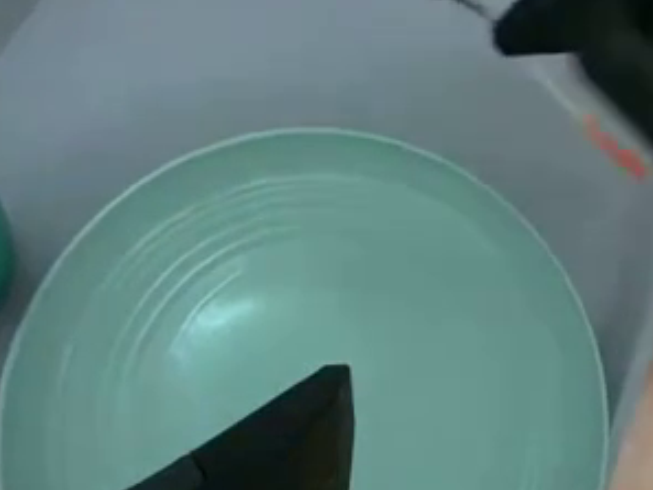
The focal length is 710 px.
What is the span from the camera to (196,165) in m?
0.319

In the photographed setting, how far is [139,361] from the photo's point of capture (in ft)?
1.061

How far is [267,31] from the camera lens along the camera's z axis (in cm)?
37.3

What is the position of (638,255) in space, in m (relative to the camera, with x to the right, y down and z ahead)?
(0.173, 0.006, 0.372)

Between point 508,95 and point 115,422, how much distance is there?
0.842 feet

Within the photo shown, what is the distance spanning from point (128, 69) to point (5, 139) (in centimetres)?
6.2

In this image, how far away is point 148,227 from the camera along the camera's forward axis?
12.49 inches

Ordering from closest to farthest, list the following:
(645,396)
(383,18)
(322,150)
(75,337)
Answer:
1. (75,337)
2. (322,150)
3. (645,396)
4. (383,18)

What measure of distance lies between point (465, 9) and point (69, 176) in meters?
0.223

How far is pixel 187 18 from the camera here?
36.8cm

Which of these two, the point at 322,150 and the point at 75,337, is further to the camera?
the point at 322,150

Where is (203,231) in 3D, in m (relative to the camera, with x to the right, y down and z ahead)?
(-0.054, -0.006, 0.338)

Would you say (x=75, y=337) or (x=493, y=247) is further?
(x=493, y=247)

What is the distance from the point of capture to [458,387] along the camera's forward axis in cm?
34.2

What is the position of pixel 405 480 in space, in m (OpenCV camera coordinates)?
(0.037, 0.110, 0.328)

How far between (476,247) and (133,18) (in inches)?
7.81

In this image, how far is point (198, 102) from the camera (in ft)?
1.178

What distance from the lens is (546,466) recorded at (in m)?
0.325

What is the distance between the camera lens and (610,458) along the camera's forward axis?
0.332 m

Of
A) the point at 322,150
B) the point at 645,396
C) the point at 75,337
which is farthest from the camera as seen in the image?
the point at 645,396

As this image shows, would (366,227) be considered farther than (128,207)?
Yes

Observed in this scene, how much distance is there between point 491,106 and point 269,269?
15.1 cm

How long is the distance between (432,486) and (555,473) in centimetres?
5.9
